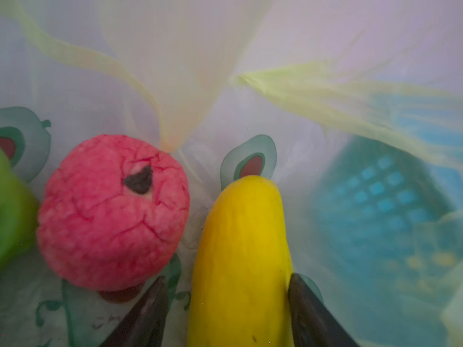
If this photo were rotated 90 degrees counterclockwise, would the yellow fruit seen at [239, 311] be below or above the cracked round pink-red fruit seen at [113, 214]?
Above
Which direction, right or left, would a camera pan that heads toward the cracked round pink-red fruit seen at [113, 214]?
Left
